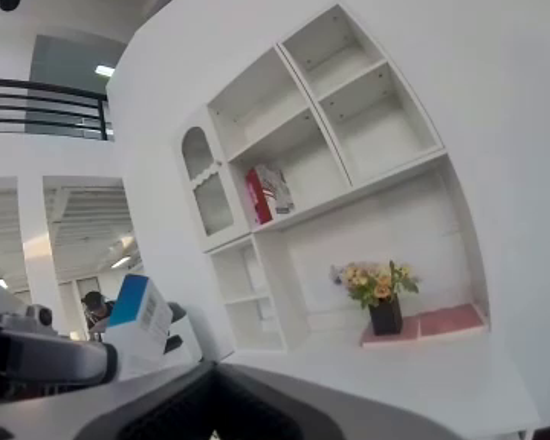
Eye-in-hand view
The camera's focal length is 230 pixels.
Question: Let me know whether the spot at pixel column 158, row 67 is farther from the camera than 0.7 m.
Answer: Yes.

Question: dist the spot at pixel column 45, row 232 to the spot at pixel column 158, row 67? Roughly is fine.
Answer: About 1.6 m.

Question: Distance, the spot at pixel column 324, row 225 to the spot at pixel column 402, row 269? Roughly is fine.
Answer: About 0.4 m.

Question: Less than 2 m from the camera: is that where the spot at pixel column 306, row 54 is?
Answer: Yes.

